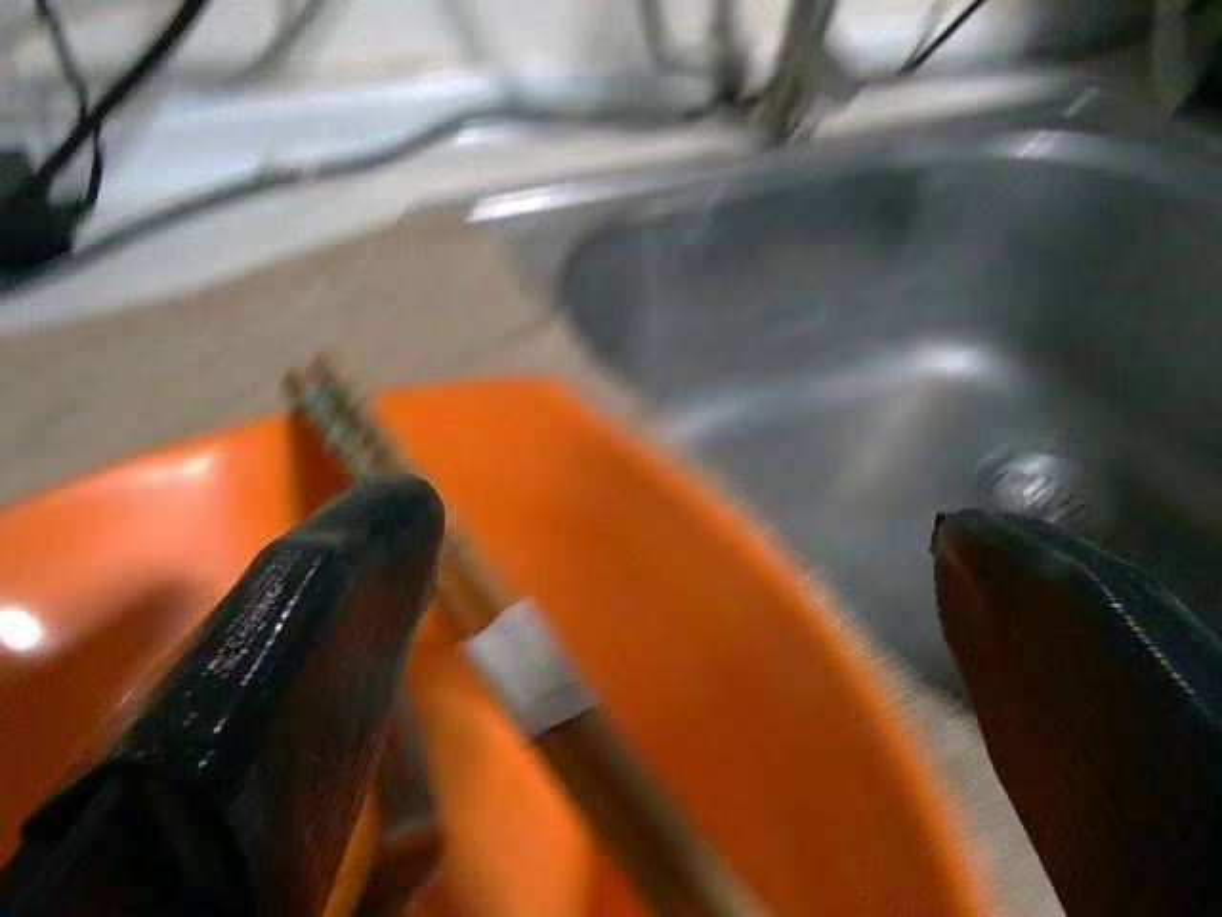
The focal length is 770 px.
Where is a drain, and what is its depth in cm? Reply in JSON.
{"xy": [1045, 486], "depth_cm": 54.5}
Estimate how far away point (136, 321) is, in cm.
31.4
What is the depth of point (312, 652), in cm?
6.6
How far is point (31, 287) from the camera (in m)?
0.33
